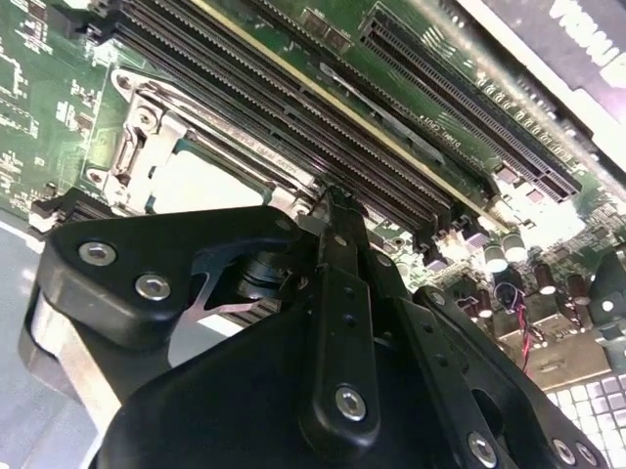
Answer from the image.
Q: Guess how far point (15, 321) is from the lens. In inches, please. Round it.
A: 7 inches.
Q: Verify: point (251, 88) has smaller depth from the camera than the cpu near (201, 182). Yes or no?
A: Yes.
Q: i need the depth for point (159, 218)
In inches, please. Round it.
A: 3 inches.
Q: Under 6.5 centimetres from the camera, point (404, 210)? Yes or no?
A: No.
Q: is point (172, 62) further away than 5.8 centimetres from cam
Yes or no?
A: Yes.
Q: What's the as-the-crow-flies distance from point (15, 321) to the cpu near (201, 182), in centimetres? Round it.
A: 12 centimetres.
